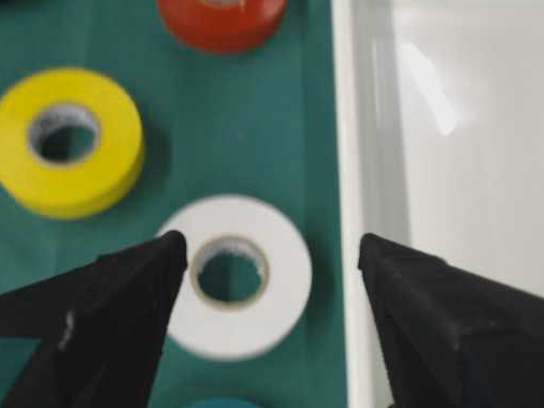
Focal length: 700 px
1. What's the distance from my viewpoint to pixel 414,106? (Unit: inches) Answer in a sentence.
The depth is 15.0in.
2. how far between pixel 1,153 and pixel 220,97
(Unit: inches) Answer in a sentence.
My estimate is 4.5in.
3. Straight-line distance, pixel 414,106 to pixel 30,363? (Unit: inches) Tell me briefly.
Close to 12.8in.
